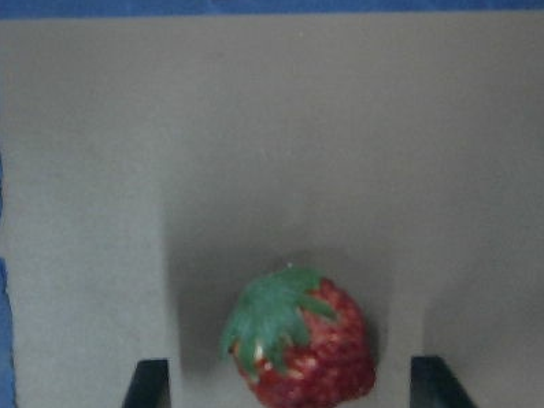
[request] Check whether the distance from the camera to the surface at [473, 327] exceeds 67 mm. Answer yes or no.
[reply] Yes.
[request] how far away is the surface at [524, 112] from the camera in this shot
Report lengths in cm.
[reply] 15.0 cm.
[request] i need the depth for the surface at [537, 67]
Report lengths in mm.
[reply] 148 mm.
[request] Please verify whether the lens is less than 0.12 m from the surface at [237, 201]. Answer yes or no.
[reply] No.
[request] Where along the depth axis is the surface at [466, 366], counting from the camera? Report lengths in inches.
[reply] 6.5 in.
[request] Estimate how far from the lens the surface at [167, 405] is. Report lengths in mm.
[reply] 150 mm.
